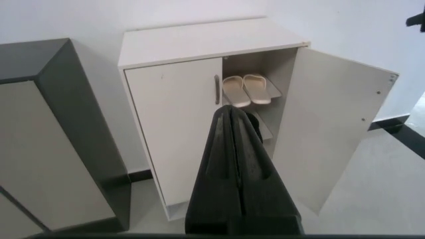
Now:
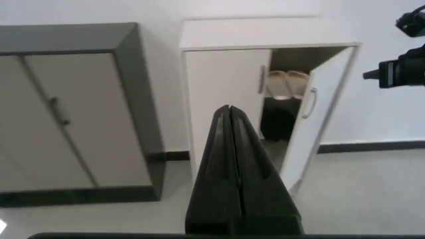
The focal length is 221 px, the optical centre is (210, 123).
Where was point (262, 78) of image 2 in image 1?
[217, 88]
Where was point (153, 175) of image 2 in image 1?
[115, 203]
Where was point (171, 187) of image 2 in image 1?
[139, 211]
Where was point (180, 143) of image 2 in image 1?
[141, 162]
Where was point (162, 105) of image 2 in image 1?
[116, 125]
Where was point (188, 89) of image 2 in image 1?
[138, 110]
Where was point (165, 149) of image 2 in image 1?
[127, 171]
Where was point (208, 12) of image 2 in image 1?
[150, 21]
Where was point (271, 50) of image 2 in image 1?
[221, 58]
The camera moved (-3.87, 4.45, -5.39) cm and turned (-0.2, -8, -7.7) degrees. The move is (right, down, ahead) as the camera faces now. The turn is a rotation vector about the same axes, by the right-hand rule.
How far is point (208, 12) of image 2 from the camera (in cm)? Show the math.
Same point in image 1: (150, 21)
Lens distortion: small
With the camera's turn undone = (150, 21) rotated by (0.2, 8, 7.7) degrees = (196, 18)
Shift in x = 196 - 208 = -12 px
Pixels from centre = 196 - 210 = -14 px
Depth = (focal length * move right - pixels from centre * move ahead) / shift = (221 * (-3.87) - (-14) * (-5.39)) / (-12) = (-855.27 - 75.46) / (-12) = -930.73 / (-12) = 77.6 cm
